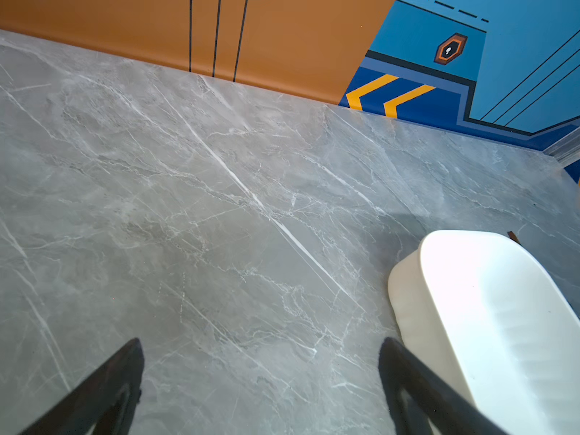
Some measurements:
Q1. Can you measure pixel <283, 214> to pixel <501, 308>, in millimeters? No need to be exact.
A1. 276

Q2. How far does the camera sit from pixel <501, 308>, in millimeters? No need to be exact.
A2. 313

Q3. Let me know the depth of pixel <239, 345>. (in millimeters) No need to be exact.
A3. 207

Q4. How far does pixel <317, 349> sit from pixel <77, 26>, in millimeters? No need to be exact.
A4. 505

Q5. Which object lies further away from the lens, pixel <549, 26> or pixel <77, 26>?
A5. pixel <549, 26>

Q6. How far does pixel <317, 349> lie from the point of view of this shot, in millimeters? No need to be exact.
A6. 229

Q7. Could you estimate how far pixel <139, 71> is from the camera, in millimeters? No need to be exact.
A7. 327

